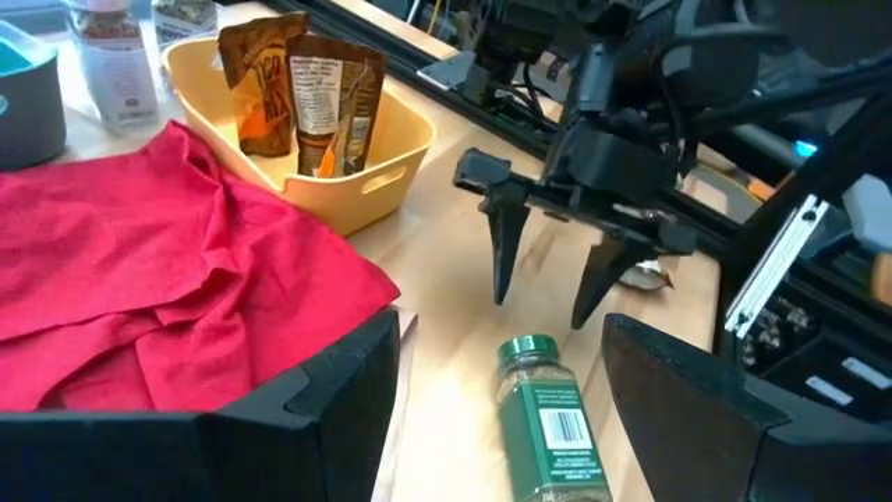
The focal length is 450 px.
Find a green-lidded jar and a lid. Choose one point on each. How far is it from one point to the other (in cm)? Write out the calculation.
Green-lidded jar: pixel (555, 469), depth ≈ 24.7 cm
Lid: pixel (527, 346), depth ≈ 30.4 cm
Offset in the image plane ≈ 5.7 cm
Depth offset = 30.4 − 24.7 = 5.7 cm
Total distance = √(offset in the image plane² + depth offset²) = √(5.7² + 5.7²) = 8.1 cm
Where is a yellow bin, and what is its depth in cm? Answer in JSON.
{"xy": [354, 200], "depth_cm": 33.7}
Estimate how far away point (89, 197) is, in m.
0.316
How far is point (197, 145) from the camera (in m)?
0.357
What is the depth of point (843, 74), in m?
0.385
